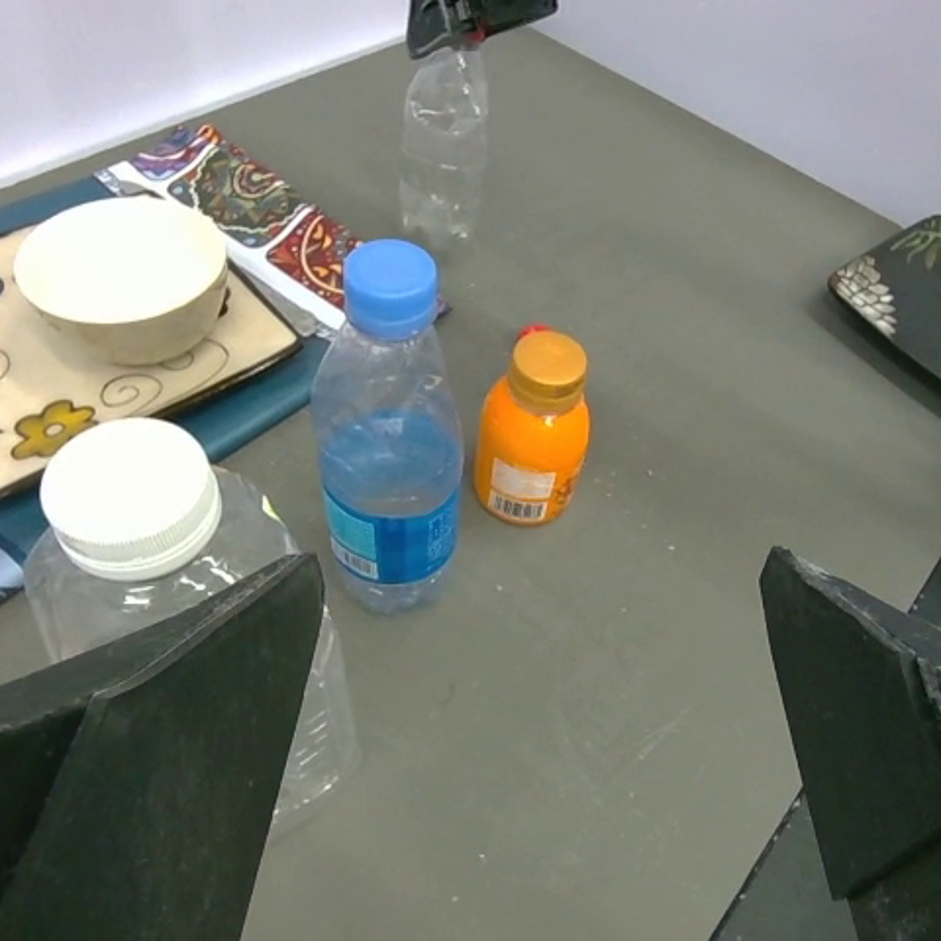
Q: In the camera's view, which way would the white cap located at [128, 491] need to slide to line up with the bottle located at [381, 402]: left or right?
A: Right.
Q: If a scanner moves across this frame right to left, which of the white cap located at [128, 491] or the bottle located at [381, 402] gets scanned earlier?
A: The bottle.
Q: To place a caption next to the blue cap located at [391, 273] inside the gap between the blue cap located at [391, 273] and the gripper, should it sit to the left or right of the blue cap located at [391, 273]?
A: Right.
